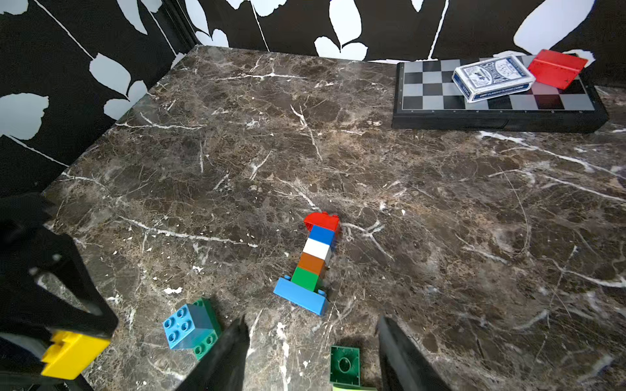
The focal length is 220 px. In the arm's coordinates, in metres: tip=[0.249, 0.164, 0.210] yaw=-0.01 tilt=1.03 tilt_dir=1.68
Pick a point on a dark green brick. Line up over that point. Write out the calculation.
Dark green brick: pixel (344, 365)
Where the gripper would land: (342, 340)
Gap right in the image ≈ 0.002 m
Gap up in the image ≈ -0.023 m
Image right, in the arm's axes = (cos(yaw), sin(yaw)) = (cos(-0.01), sin(-0.01)) = (1.000, -0.010)
Image up, in the arm's axes = (-sin(yaw), cos(yaw)) = (0.010, 1.000)
Move = gap right · image right + gap up · image up = 0.002 · (1.000, -0.010) + (-0.023) · (0.010, 1.000) = (0.002, -0.023) m
Goal = tip + move = (0.249, 0.164) + (0.002, -0.023) = (0.251, 0.141) m
Distance to move = √(0.002² + (-0.023)²) = 0.023 m
Lined up already (within 0.02 m)? 0.023 ≥ 0.02, so no
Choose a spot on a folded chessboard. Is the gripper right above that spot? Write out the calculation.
Folded chessboard: pixel (426, 92)
Where the gripper would land: (342, 340)
Gap right in the image ≈ 0.174 m
Gap up in the image ≈ 0.355 m
Image right, in the arm's axes = (cos(yaw), sin(yaw)) = (cos(-0.01), sin(-0.01)) = (1.000, -0.010)
Image up, in the arm's axes = (-sin(yaw), cos(yaw)) = (0.010, 1.000)
Move = gap right · image right + gap up · image up = 0.174 · (1.000, -0.010) + 0.355 · (0.010, 1.000) = (0.178, 0.353) m
Goal = tip + move = (0.249, 0.164) + (0.178, 0.353) = (0.427, 0.517) m
Distance to move = √(0.178² + 0.353²) = 0.395 m
Lined up (within 0.02 m)? 0.395 ≥ 0.02, so no
